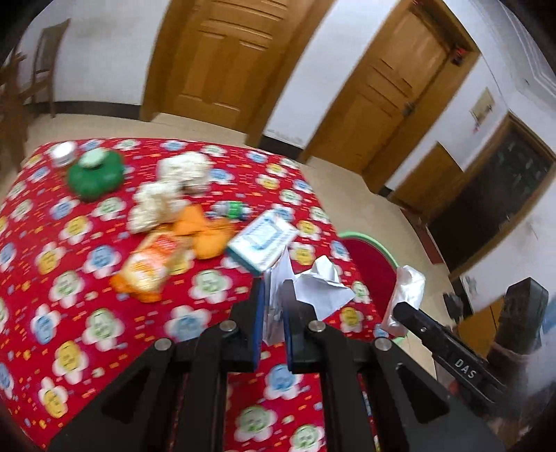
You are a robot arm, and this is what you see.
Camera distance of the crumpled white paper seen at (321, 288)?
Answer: The camera is 125 millimeters from the crumpled white paper seen at (321, 288).
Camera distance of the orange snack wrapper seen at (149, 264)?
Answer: The camera is 168 millimeters from the orange snack wrapper seen at (149, 264).
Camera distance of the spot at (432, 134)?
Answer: The camera is 1472 millimeters from the spot at (432, 134).
